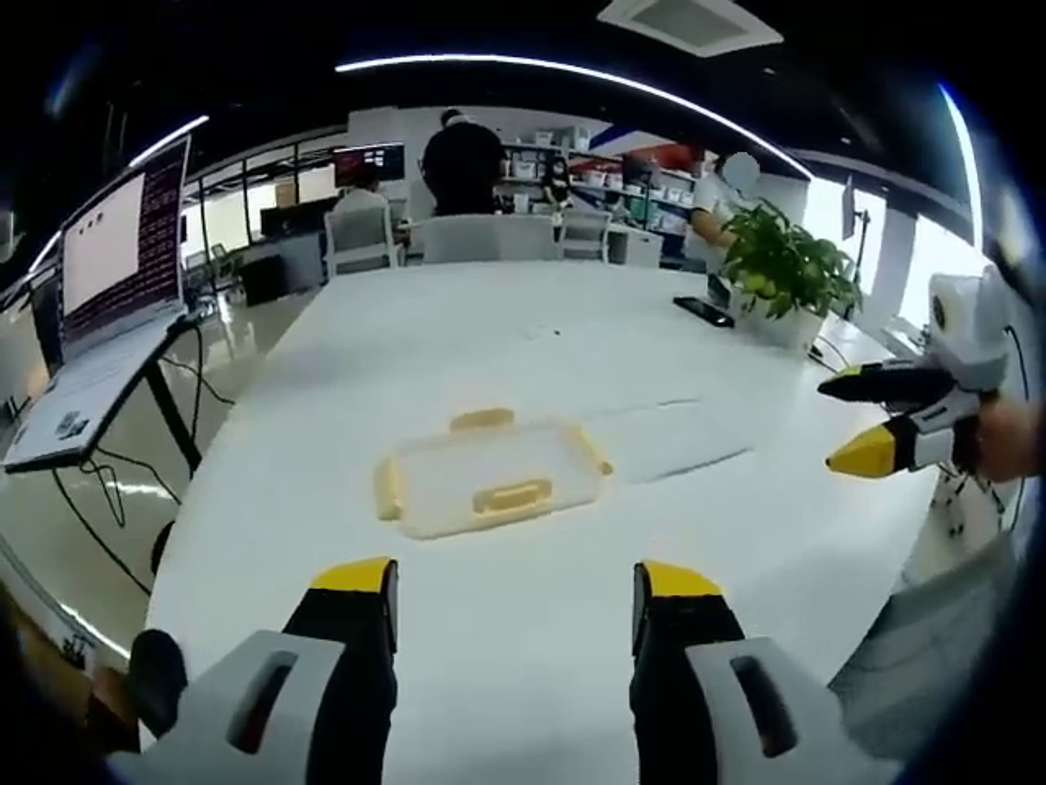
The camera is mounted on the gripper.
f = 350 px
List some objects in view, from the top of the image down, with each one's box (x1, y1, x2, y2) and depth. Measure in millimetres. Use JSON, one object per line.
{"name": "black monitor", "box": [333, 142, 405, 188], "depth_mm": 2364}
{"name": "black monitor", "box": [623, 154, 660, 185], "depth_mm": 3427}
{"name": "black monitor", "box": [260, 196, 337, 239], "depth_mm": 3528}
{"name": "green potted plant", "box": [722, 200, 861, 352], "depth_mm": 545}
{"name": "white chair", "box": [324, 204, 399, 275], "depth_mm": 1965}
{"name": "white chair", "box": [561, 209, 611, 263], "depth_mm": 2863}
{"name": "white chair", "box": [417, 214, 559, 263], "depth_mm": 1016}
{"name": "black smartphone", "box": [673, 296, 735, 327], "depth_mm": 729}
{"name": "clear plastic container lid", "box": [376, 409, 613, 540], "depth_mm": 300}

